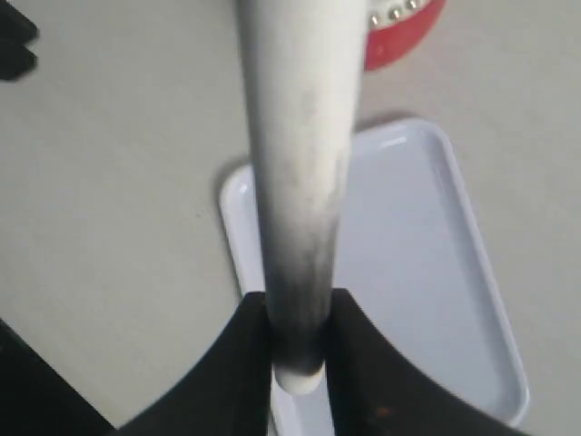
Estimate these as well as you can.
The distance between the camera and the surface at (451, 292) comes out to 36.3 cm.
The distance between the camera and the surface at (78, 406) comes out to 39.3 cm.
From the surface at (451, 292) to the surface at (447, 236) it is 4.5 cm.
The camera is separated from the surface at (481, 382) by 35.5 cm.
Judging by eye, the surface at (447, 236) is 36.8 cm from the camera.
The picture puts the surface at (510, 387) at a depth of 35.1 cm.
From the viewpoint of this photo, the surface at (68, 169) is 41.6 cm away.
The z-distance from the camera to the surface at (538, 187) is 36.5 cm.
